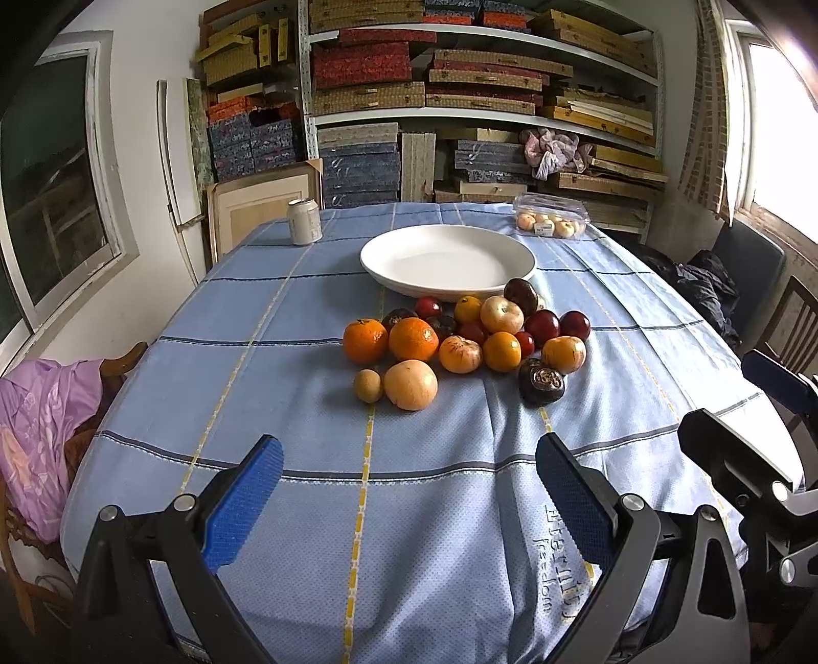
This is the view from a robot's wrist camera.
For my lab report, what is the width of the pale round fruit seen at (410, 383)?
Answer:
4.4 centimetres.
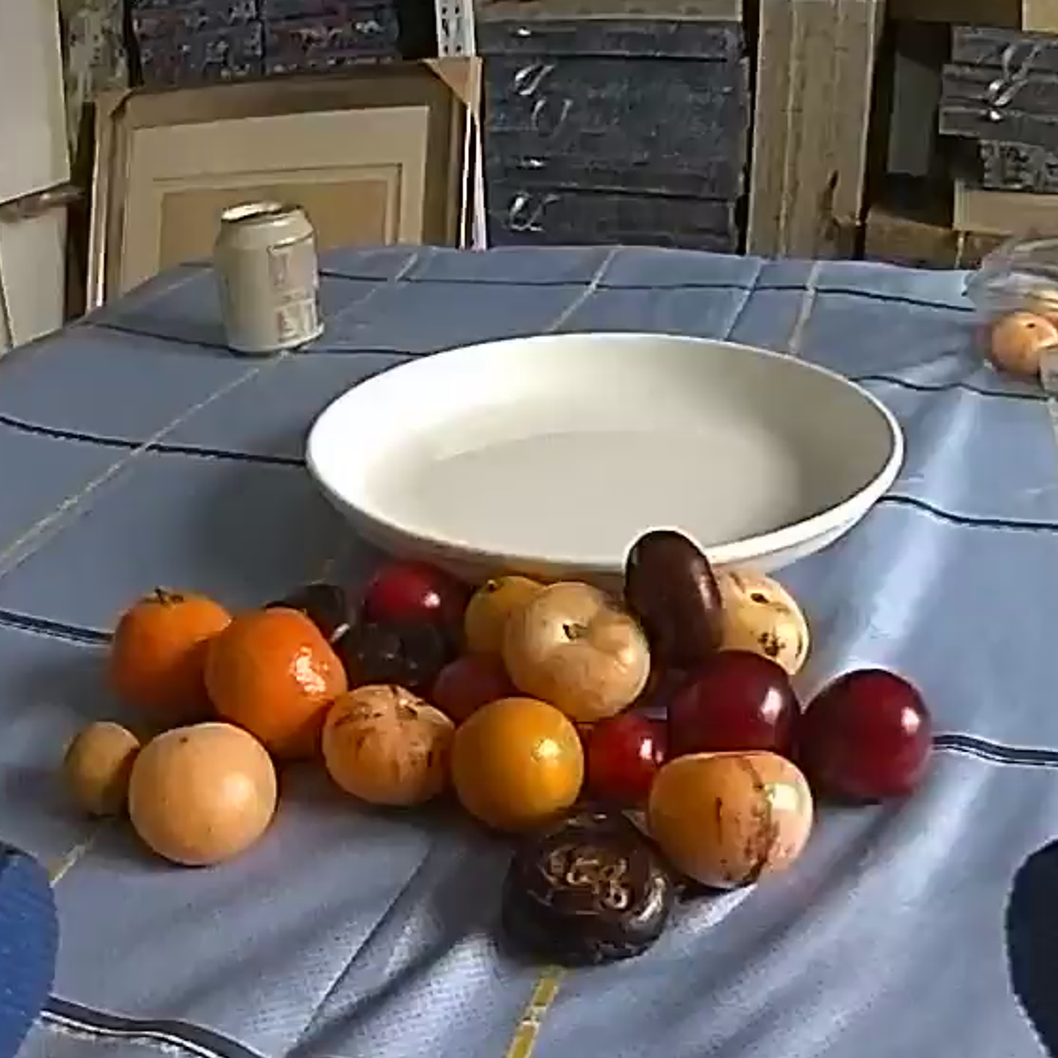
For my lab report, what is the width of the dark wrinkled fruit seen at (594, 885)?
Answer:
4.3 centimetres.
